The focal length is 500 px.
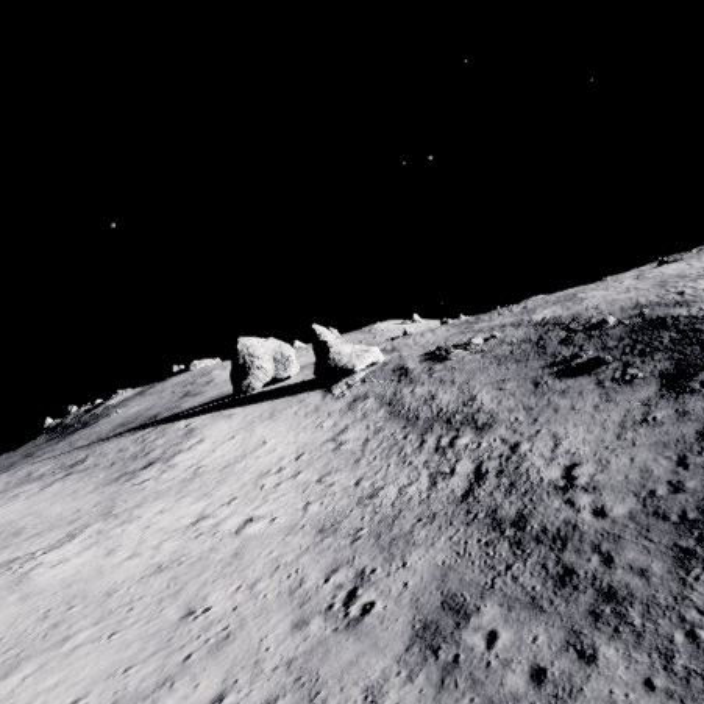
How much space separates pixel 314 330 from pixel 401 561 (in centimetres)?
3524

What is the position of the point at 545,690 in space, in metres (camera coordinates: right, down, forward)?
(3.65, 6.25, 9.59)

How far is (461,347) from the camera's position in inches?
1806

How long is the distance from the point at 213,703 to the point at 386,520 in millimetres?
10287

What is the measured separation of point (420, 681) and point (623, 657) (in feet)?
13.7

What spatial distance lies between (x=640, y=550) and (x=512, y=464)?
10.0 meters

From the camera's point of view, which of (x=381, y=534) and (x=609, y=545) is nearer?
(x=609, y=545)

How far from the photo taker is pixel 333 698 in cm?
1162

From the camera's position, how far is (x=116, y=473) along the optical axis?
124ft

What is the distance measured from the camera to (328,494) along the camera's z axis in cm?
2686

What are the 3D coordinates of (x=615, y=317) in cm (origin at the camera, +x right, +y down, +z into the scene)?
(2179, -278, 3904)

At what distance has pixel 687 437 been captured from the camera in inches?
741

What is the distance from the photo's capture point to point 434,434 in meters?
30.8

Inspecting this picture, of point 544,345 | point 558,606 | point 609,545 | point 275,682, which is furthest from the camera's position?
point 544,345

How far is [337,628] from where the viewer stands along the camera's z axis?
582 inches

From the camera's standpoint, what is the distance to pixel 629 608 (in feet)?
36.2

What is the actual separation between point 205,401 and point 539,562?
191ft

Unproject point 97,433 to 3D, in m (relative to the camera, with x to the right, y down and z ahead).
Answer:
(-35.23, 11.08, 75.61)

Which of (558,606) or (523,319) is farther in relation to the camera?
(523,319)

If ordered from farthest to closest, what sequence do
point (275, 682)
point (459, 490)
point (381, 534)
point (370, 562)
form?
1. point (459, 490)
2. point (381, 534)
3. point (370, 562)
4. point (275, 682)

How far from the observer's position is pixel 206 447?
39.7m

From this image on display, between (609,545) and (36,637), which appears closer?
(609,545)

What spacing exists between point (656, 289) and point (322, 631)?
4280 centimetres
